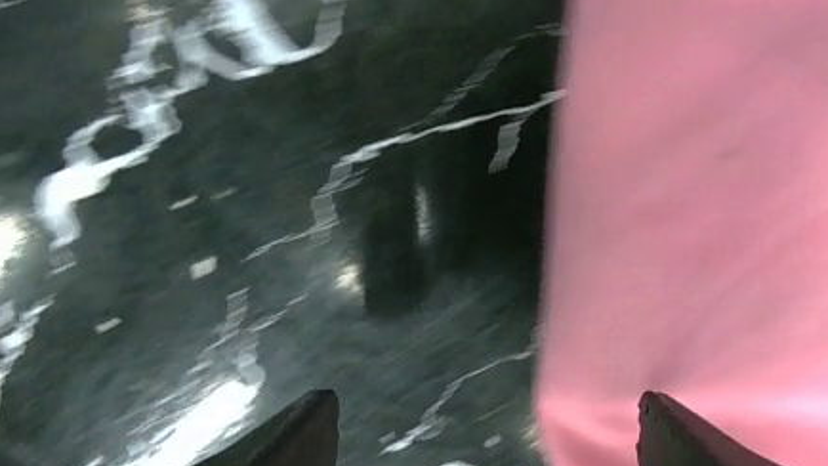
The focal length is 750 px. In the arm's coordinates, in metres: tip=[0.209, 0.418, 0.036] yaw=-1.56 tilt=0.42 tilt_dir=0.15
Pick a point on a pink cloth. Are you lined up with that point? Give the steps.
Pink cloth: at (821, 220)
Going straight down, the gripper lands at: (490, 349)
Error right in the picture ≈ 0.065 m
Error up in the picture ≈ 0.035 m
Picture right, in the arm's axes = (cos(yaw), sin(yaw)) = (cos(-1.56), sin(-1.56)) = (0.011, -1.000)
Picture up, in the arm's axes = (-sin(yaw), cos(yaw)) = (1.000, 0.011)
Move = error right × picture right + error up × picture up = 0.065 × (0.011, -1.000) + 0.035 × (1.000, 0.011) = (0.036, -0.065) m
New position = tip + move = (0.209, 0.418) + (0.036, -0.065) = (0.245, 0.353) m
Distance to move = √(0.036² + (-0.065)²) = 0.074 m
Lined up (within 0.02 m)? 0.074 ≥ 0.02, so no
